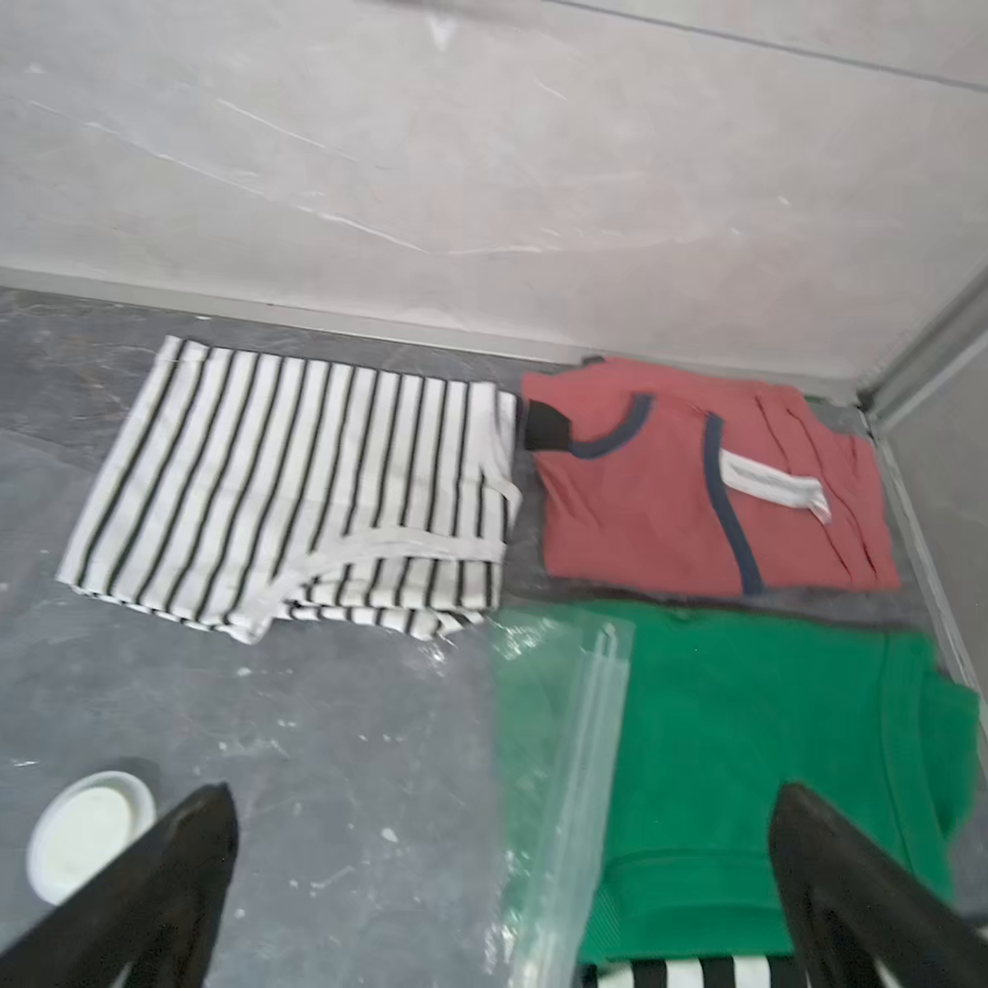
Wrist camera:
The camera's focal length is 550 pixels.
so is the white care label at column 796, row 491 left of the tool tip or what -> no
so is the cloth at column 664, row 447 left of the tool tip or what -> no
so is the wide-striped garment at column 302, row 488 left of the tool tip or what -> yes
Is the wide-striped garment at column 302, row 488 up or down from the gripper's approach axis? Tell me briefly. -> Shift down.
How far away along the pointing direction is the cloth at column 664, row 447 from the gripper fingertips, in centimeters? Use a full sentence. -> In the pointing direction, the distance still to close between the jaws and the cloth at column 664, row 447 is 33.9 cm.
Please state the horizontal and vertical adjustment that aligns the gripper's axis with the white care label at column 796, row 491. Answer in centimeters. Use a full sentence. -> It's 21.3 cm to the right and 10.3 cm down in the gripper's frame.
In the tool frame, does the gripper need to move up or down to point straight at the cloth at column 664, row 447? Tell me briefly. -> Move the gripper down.
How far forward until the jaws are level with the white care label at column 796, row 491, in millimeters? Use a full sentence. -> Depth-wise, along the approach, the white care label at column 796, row 491 lies in front of the fingers by 326 mm.
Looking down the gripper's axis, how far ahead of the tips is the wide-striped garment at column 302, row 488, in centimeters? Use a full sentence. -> Along where the gripper points, the separation between its tips and the wide-striped garment at column 302, row 488 is 28.0 cm.
